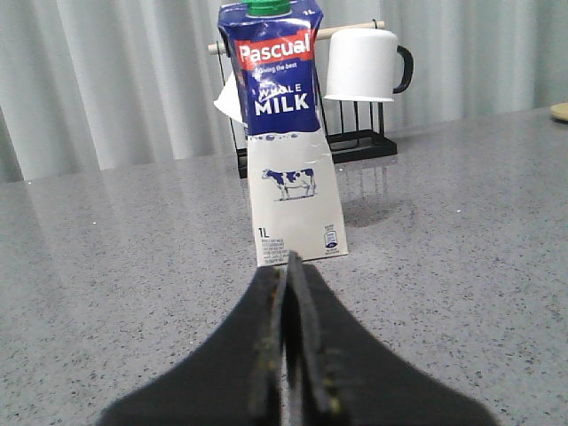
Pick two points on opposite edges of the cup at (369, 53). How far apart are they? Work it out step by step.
Actual span ≈ 8.5 cm
Edge pixels: (368, 100), (371, 28)
Span in pixels = √((371 − 368)² + (100 − 28)²) = 72 px
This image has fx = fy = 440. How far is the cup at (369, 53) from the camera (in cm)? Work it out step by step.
Distance = focal length × actual span ÷ span in pixels = 440 × 8.5 ÷ 72 = 51.9 cm
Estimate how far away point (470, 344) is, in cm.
24.3
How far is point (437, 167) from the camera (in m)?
0.547
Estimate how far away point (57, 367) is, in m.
0.267
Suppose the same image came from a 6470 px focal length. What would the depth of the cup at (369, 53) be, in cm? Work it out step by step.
Distance = focal length × actual span ÷ span in pixels = 6470 × 8.5 ÷ 72 = 763.8 cm
